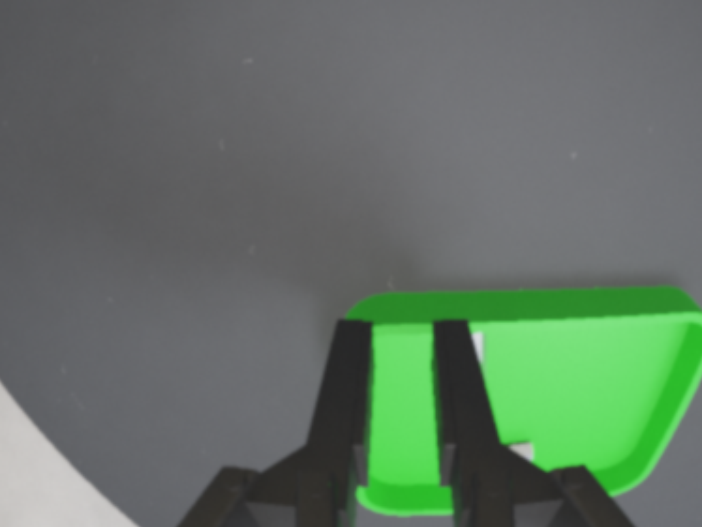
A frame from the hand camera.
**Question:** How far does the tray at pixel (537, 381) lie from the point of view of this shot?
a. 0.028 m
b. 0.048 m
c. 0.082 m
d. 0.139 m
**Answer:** d

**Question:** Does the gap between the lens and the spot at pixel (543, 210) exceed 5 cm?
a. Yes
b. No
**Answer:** a

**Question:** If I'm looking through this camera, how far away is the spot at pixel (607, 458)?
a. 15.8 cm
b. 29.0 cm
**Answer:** a

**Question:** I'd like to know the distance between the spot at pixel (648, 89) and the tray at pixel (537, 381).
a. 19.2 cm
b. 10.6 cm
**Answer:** b

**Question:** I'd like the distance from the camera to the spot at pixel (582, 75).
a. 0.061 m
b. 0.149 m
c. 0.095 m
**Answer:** c

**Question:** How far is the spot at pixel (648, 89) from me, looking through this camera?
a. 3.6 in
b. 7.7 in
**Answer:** a

